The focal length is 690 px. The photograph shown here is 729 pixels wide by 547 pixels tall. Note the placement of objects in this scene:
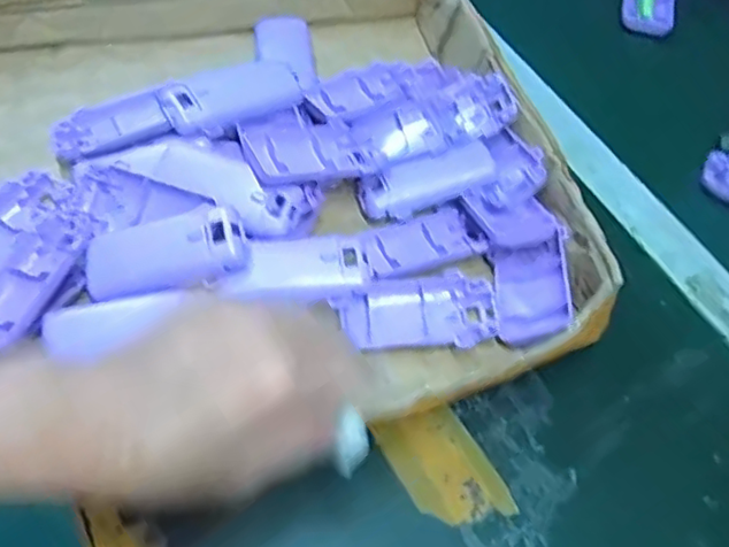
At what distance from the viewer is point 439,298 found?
43.5 centimetres

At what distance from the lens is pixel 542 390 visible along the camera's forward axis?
423 millimetres

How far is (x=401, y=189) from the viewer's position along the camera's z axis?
473 millimetres

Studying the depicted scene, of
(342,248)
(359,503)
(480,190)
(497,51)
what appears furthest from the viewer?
(497,51)

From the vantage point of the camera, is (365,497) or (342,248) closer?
(365,497)

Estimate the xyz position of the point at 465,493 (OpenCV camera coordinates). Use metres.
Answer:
(0.056, 0.122, 0.384)

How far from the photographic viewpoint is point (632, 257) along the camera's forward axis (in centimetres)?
47.7

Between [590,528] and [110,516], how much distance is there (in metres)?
0.255

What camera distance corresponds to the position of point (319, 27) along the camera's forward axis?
0.587 meters

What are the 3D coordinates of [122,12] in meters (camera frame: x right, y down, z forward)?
(-0.187, -0.202, 0.537)

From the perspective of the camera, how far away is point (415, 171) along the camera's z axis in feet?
1.574

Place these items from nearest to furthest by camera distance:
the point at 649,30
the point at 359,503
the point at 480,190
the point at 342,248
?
the point at 359,503 < the point at 342,248 < the point at 480,190 < the point at 649,30

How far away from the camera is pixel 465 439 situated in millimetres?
402

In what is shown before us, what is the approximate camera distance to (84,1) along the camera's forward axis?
0.523 m

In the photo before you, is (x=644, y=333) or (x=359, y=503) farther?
(x=644, y=333)

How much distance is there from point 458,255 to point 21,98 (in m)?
0.341

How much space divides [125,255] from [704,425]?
1.193ft

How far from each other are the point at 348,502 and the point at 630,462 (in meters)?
0.168

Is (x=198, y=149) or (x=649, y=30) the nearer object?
(x=198, y=149)

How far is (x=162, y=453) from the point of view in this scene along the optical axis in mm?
236

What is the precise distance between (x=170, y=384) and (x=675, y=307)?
354 millimetres

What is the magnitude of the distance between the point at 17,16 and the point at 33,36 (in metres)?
0.018

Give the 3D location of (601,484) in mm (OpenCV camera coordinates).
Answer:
(136, 121, 398)
